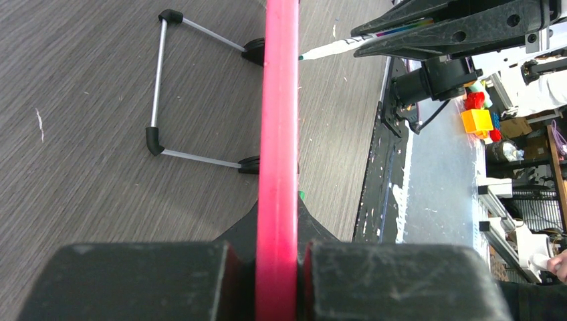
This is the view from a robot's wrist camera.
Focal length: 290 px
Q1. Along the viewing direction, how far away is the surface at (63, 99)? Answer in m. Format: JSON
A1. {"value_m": 0.226}

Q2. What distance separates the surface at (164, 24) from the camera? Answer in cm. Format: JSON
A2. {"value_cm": 29.4}

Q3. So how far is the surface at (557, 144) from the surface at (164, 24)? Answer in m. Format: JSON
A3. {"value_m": 3.266}

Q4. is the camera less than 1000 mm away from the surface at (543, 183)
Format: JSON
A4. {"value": false}

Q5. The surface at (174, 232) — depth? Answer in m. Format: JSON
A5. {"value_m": 0.262}

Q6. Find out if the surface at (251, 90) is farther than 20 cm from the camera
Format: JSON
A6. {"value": true}

